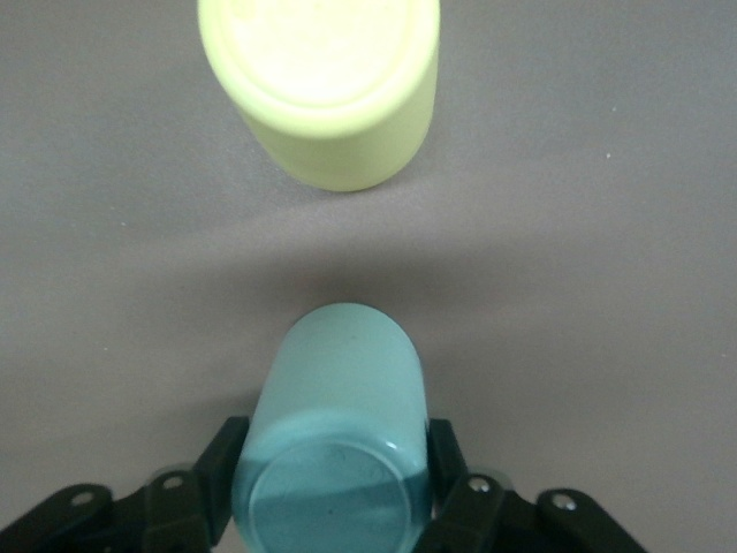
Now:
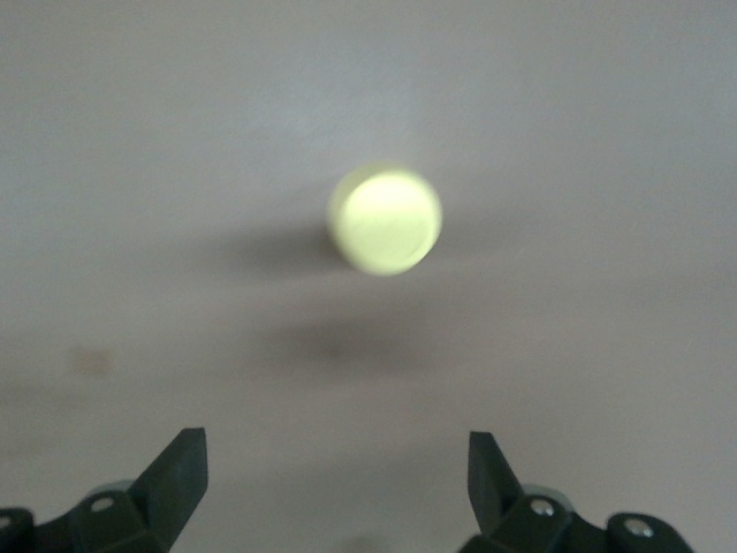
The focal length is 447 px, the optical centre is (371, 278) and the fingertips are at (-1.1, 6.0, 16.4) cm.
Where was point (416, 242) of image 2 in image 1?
[388, 53]
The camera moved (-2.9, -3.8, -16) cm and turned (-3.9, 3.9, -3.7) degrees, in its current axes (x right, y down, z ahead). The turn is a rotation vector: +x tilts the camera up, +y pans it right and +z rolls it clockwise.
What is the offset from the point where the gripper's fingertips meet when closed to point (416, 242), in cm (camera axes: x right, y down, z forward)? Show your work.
Same point in image 1: (388, 53)
Lens distortion: small
Without the rotation = (388, 53) rotated by (3.9, -3.9, 3.7) degrees = (374, 14)
Disparity in y = 14 − 242 = -228 px
Pixels from centre = 14 − 278 = -264 px
Depth = (focal length × move down − pixels from centre × move ahead) / disparity = (447 × (-3.8) − (-264) × (-16)) / (-228) = (-1698.6 − 4224) / (-228) = -5922.6 / (-228) = 26.0 cm
Right of the camera = (x − centre x) × depth / focal length = (416 − 371) × 26.0 / 447 = 2.6 cm
Down from the camera = (y − centre y) × depth / focal length = (242 − 278) × 26.0 / 447 = -2.1 cm
From the fingertips = (right, down, depth) − fingertips = (2.6, -2.1, 26.0) − (-1.1, 6.0, 16.4) = (3.7, -8.1, 9.6) cm
Between the fingers? no
